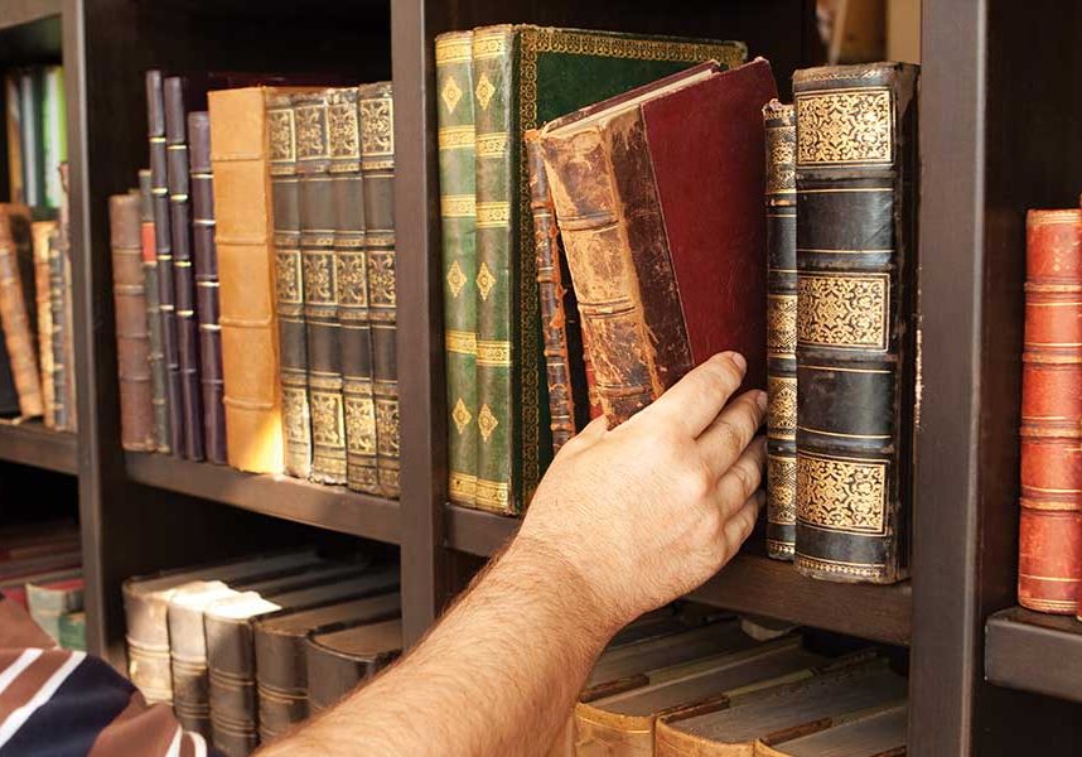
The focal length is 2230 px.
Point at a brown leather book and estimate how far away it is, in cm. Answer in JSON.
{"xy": [246, 276], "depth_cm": 151.9}
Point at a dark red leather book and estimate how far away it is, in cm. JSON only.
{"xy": [665, 227], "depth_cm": 116.5}
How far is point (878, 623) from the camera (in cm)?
113.9
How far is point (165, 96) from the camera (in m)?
1.582
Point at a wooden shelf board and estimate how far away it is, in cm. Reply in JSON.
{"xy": [744, 584], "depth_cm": 121.0}
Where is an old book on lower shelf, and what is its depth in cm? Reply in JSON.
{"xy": [854, 321], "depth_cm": 112.1}
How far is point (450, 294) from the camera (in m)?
1.348
